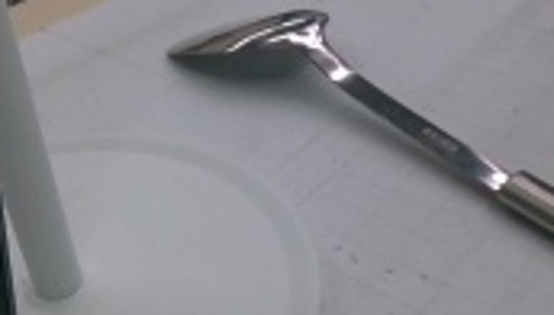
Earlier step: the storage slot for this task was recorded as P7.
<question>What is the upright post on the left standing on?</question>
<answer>The post is standing on a flat, round white base.</answer>
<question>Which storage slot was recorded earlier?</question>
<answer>Slot P7</answer>
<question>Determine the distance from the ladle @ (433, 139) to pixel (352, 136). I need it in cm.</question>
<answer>4.4</answer>
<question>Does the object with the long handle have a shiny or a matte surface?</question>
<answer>Shiny</answer>
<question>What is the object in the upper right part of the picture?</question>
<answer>A metal ladle or large spoon</answer>
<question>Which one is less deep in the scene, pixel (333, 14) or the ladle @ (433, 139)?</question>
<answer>ladle @ (433, 139)</answer>
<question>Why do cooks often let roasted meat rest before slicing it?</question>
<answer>Resting helps the meat keep more of its juices when it is cut.</answer>
